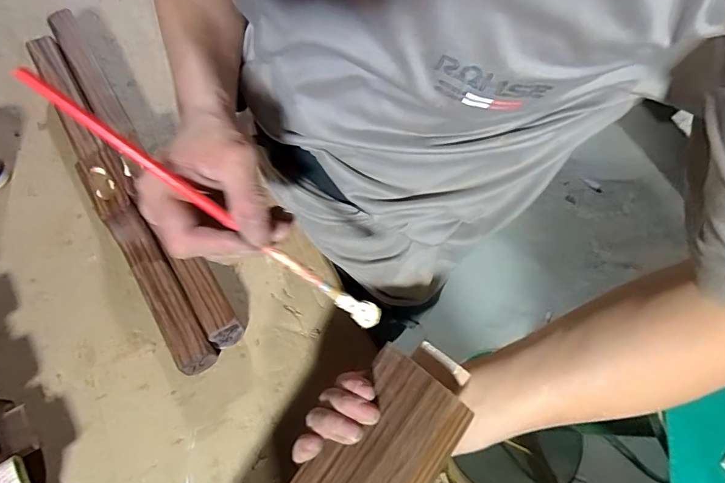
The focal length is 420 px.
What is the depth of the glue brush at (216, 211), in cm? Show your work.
Opposite edges: (22, 68), (377, 322)
Actual span across the view: about 26.0 cm
Apparent span = sqrt((377 - 22)^2 + (322 - 68)^2) = 437 px
Distance = focal length * actual span / apparent span = 420 * 26.0 / 437 = 25.0 cm
